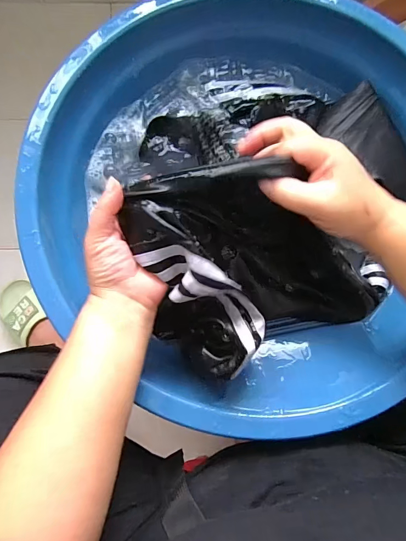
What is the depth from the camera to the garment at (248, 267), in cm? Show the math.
Opposite edges: (153, 334), (340, 249)
Real span across the line of sight ≈ 19.0 cm
Apparent span = sqrt((340 - 153)^2 + (334 - 249)^2) = 205 px
Focal length ≈ 370 px
Depth = focal length * real span / apparent span = 370 * 19.0 / 205 = 34.3 cm
